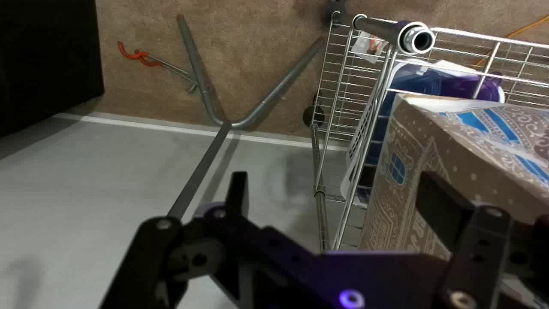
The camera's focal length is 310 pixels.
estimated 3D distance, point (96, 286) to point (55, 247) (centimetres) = 16.9
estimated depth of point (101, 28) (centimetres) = 128.9
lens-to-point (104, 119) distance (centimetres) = 142.5
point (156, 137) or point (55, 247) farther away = point (156, 137)
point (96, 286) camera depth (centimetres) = 62.2
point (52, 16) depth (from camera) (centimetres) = 104.5
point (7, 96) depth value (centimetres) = 93.0
